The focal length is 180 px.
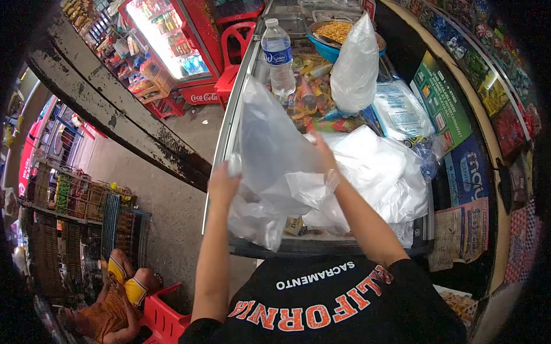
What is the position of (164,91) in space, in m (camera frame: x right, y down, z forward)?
(-1.041, -0.759, 1.322)

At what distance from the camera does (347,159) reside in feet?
1.48

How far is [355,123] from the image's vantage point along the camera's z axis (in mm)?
629

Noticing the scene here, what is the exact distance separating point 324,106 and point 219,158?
45.7 centimetres

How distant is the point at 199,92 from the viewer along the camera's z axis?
1.59 meters

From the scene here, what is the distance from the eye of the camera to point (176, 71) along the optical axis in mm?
1338

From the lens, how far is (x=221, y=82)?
1.36 metres

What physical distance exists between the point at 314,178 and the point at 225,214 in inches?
7.41

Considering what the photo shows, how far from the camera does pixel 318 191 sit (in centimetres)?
26.9

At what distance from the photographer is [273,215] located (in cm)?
38.5

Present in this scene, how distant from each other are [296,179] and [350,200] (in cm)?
11.5

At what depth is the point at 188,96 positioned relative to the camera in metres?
1.65

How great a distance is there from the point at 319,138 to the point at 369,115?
237 mm

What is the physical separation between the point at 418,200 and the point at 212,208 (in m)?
0.49

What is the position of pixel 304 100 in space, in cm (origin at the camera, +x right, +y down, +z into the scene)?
(11.3, -28.4, 66.3)

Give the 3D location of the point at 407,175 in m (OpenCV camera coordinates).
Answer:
(0.342, 0.007, 0.371)

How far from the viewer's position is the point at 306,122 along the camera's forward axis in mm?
664
